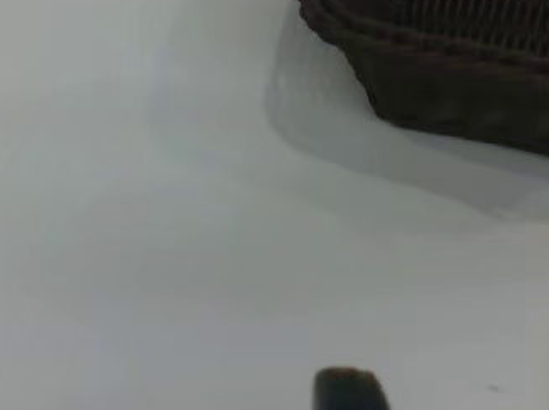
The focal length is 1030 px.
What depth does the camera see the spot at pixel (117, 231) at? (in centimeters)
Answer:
51.7
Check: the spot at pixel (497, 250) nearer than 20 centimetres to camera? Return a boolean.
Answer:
false
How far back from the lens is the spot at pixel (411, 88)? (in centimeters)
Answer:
48.5
